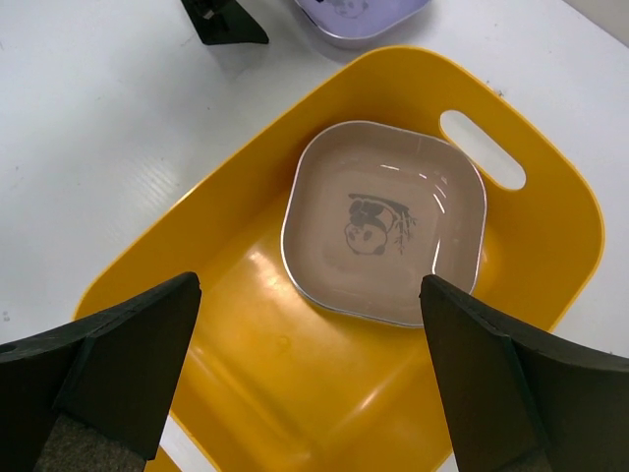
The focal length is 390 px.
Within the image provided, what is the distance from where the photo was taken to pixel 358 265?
301mm

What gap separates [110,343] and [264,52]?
0.36 metres

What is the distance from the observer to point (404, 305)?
0.951 ft

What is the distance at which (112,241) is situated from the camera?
0.34 metres

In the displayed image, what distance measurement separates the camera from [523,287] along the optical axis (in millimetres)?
285

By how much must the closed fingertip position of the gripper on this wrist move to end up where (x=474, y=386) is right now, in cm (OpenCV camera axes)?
(4.4, 2.0, -5.3)

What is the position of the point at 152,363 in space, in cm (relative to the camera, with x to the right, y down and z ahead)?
(-4.9, 3.7, 11.0)

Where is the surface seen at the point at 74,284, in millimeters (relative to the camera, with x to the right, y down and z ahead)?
(-214, 44, 328)

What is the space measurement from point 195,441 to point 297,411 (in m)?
0.09

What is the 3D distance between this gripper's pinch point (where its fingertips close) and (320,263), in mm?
148

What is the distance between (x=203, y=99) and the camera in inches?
14.63

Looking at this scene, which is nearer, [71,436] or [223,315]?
[71,436]

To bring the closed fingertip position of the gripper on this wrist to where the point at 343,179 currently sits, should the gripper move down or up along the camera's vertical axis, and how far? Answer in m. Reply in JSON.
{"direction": "up", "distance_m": 0.062}

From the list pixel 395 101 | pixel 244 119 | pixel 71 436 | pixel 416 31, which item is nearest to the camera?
pixel 71 436

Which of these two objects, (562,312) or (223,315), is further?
(223,315)

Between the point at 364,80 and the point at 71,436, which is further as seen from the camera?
the point at 364,80

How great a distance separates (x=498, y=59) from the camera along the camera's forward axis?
40.0 cm

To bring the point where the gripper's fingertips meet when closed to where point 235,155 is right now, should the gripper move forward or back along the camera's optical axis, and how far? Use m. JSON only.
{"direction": "forward", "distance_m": 0.088}

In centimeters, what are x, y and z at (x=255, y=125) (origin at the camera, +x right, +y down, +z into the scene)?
(-6.5, -10.3, 36.9)

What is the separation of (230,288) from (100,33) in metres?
0.29

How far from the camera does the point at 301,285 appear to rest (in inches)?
10.99

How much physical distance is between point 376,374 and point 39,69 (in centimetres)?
42.6

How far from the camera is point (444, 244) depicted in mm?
304

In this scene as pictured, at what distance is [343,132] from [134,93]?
22.0cm

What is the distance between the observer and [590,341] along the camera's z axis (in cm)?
34.0

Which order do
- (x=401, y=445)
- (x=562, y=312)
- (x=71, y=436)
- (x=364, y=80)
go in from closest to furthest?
(x=71, y=436), (x=562, y=312), (x=401, y=445), (x=364, y=80)

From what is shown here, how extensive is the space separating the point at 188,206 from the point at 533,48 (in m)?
0.39
